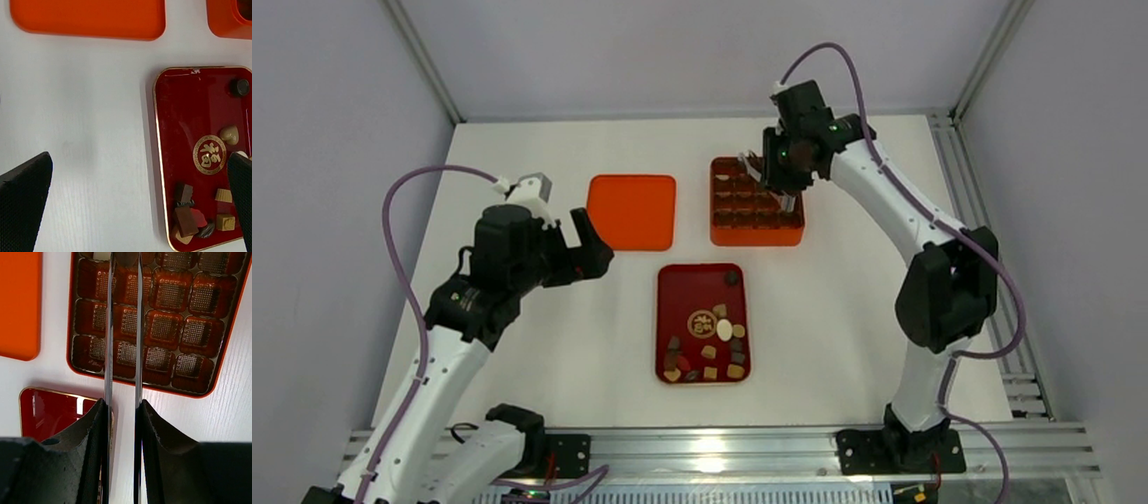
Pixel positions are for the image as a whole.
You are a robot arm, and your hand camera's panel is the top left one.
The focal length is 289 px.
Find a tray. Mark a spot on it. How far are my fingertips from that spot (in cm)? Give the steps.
Where the fingertips would meet: at (139, 160), depth ≈ 14.9 cm
Tray: at (196, 105), depth ≈ 39.5 cm
Forward = object depth - fingertip depth = 39.5 - 14.9 = 24.6 cm
Right of the fingertips ≈ 7.3 cm
Down from the fingertips ≈ -4.5 cm
Straight-line distance = √(forward² + right² + down²) = √(24.6² + 7.3² + (-4.5)²) = 26.1 cm
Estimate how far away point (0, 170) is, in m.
0.30
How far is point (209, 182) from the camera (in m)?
0.40
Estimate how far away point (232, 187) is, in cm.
14.3
